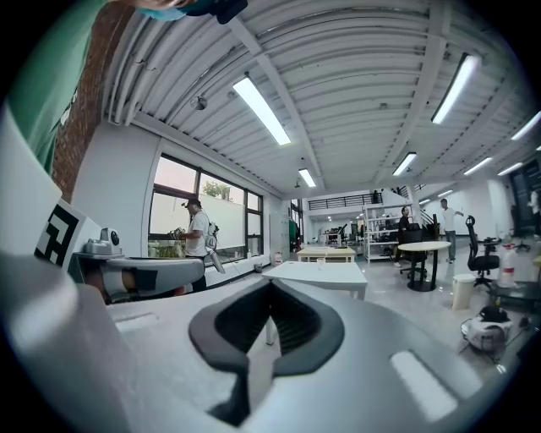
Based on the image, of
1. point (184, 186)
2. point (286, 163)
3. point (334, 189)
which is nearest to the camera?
point (184, 186)

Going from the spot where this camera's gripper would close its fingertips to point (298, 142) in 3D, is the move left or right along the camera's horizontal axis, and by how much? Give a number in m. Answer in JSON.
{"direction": "right", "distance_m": 0.536}

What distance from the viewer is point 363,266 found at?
10.225ft

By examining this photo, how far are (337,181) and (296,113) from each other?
10.942 feet

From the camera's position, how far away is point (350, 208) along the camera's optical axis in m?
4.99

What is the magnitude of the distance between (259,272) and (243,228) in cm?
136.0

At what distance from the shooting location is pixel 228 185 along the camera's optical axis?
131.72 inches

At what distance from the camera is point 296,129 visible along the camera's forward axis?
76.80 inches

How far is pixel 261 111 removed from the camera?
125.6 cm

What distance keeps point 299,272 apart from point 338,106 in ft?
7.36

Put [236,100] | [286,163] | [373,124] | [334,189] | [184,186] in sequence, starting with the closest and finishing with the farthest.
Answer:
[236,100] < [373,124] < [184,186] < [286,163] < [334,189]

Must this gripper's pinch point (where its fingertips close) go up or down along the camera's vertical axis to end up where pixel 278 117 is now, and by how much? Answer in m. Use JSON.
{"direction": "up", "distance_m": 1.589}

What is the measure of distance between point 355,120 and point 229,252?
3.92 metres

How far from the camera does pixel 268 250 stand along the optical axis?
4.34m

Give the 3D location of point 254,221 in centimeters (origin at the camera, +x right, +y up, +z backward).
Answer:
(-57.3, -17.3, -425.1)

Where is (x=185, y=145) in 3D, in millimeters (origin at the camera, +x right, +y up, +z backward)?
(-1563, 1301, -1879)

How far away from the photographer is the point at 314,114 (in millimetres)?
1602

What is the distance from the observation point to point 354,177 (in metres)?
3.74

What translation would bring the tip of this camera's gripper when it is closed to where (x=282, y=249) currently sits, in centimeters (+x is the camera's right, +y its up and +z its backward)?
(37.5, -107.4, -416.1)

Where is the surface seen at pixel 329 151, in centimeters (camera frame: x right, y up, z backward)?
(127.7, 145.2, -253.7)

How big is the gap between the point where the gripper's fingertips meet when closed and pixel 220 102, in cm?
215.0

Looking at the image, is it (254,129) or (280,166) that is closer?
(254,129)

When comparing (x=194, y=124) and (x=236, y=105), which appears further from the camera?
(x=194, y=124)

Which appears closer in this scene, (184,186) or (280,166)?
(184,186)

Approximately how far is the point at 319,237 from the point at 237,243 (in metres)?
3.92

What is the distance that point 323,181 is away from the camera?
13.660ft

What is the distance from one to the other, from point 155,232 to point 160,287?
2499 mm
